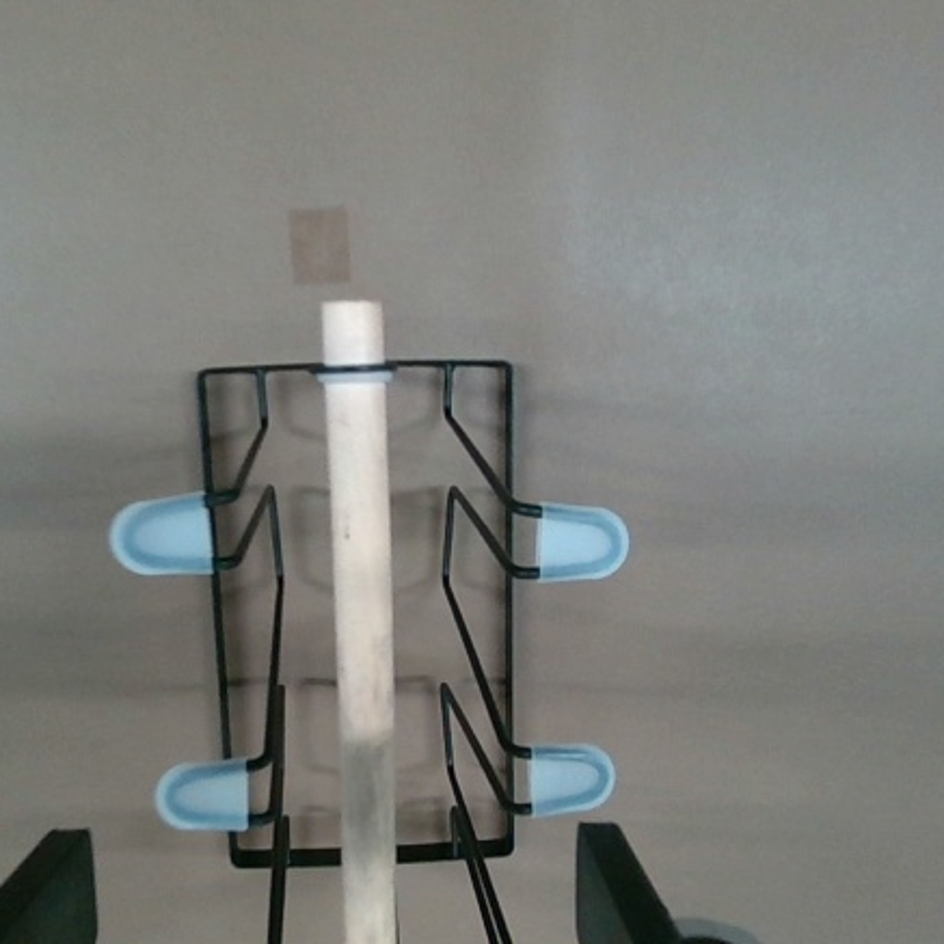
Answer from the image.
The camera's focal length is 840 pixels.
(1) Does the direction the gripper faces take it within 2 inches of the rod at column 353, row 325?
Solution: No.
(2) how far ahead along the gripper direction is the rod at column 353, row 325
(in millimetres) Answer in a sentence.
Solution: For the fingertips to be even with the rod at column 353, row 325, the arm must advance 24 millimetres.
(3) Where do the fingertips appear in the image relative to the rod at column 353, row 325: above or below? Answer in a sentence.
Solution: The fingertips appear below the rod at column 353, row 325 in the image.
